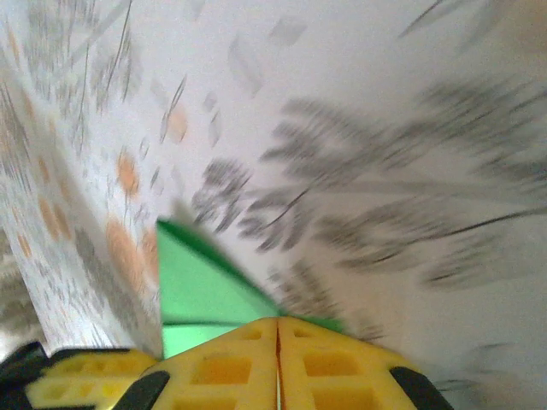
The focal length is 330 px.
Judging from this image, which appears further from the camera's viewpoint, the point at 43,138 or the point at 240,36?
the point at 43,138

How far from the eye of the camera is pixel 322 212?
7.2cm

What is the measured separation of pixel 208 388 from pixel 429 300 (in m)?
0.043

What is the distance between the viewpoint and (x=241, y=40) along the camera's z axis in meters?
0.073

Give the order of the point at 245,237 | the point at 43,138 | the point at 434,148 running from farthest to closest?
the point at 43,138 → the point at 245,237 → the point at 434,148

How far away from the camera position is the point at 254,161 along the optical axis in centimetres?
8.2

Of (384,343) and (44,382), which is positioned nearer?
(384,343)

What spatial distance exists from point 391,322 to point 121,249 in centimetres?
14.2

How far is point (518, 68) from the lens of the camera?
43 mm

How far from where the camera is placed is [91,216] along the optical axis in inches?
7.31

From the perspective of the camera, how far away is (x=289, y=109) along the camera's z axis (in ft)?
0.229

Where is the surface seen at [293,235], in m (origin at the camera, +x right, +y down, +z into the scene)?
(0.004, 0.007, 0.080)

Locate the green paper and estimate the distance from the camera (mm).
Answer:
[201, 290], 113 mm

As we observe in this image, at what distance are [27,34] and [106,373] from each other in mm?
176

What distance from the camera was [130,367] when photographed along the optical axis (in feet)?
0.549

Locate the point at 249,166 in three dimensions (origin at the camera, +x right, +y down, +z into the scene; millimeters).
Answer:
(-7, -9, 83)

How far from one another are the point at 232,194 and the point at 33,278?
48.6cm

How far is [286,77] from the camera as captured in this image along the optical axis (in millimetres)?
68
